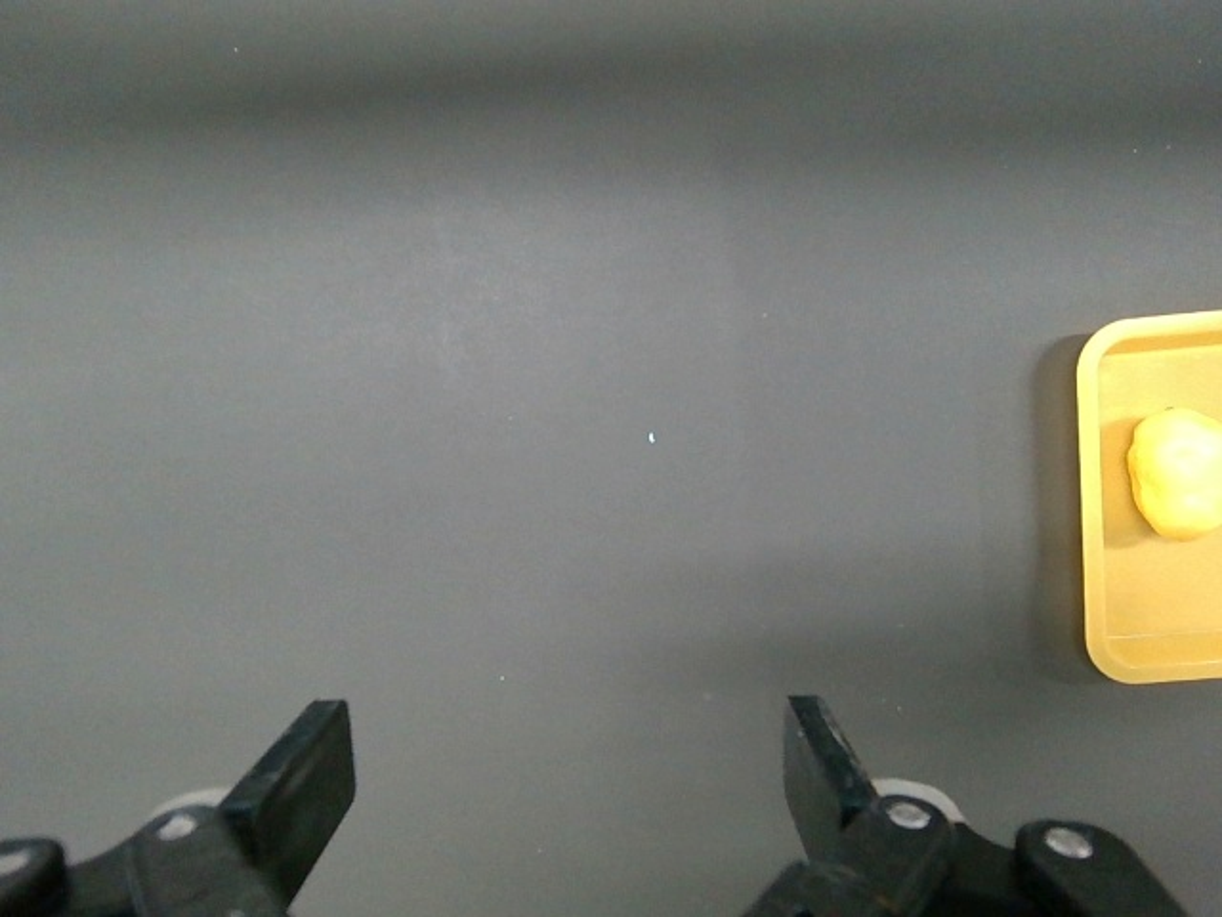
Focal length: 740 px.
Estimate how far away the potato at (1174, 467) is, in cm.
51.8
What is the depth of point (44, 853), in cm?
9.9
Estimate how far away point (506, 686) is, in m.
0.58
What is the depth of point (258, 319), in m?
0.56
